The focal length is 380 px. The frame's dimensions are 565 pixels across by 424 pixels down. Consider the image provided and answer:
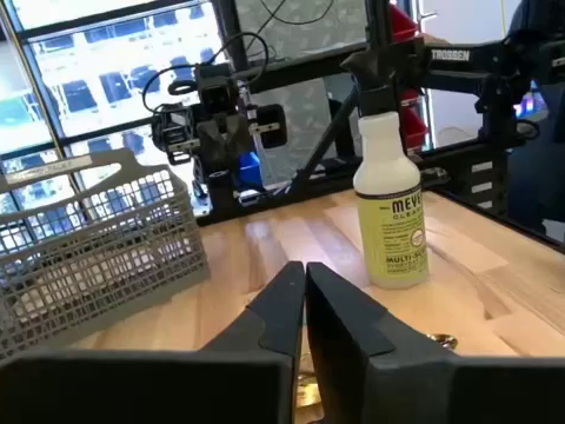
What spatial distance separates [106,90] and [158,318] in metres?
2.98

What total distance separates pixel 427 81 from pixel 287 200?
419 mm

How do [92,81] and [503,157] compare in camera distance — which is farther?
[92,81]

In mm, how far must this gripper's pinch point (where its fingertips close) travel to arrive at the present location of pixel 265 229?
528

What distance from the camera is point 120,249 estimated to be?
47.8cm

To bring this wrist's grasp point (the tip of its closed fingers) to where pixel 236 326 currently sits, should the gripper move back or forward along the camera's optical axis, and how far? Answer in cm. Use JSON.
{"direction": "back", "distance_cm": 4.2}

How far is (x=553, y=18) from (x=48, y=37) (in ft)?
10.51

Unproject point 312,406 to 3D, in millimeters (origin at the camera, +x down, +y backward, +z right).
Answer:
(148, -288, 23)

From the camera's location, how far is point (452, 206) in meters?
0.56

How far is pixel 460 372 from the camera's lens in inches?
1.38

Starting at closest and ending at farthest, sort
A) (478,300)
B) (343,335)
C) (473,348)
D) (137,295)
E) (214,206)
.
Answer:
1. (343,335)
2. (473,348)
3. (478,300)
4. (137,295)
5. (214,206)

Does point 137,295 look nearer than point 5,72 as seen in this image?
Yes

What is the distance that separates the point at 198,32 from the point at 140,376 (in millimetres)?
3294

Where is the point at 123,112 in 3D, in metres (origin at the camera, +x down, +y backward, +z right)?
(-0.794, -2.993, -1.275)

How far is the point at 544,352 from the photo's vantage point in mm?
293

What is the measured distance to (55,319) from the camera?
1.457ft

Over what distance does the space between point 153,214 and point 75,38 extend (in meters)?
2.99

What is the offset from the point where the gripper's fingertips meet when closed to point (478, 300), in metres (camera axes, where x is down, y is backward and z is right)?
(0.064, -0.253, 0.178)

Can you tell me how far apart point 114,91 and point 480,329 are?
3.19m

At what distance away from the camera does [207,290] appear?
0.48 metres

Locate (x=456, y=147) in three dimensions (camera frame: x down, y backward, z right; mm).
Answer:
(-129, -777, 348)

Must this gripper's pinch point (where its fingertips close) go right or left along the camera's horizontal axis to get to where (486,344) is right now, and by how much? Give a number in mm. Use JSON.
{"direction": "right", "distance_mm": 159}

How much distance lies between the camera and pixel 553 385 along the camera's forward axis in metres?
0.04

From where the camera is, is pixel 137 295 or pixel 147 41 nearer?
pixel 137 295

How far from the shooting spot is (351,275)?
450 mm

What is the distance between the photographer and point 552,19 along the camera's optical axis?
2.104ft

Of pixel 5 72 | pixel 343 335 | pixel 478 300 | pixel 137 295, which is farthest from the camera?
pixel 5 72
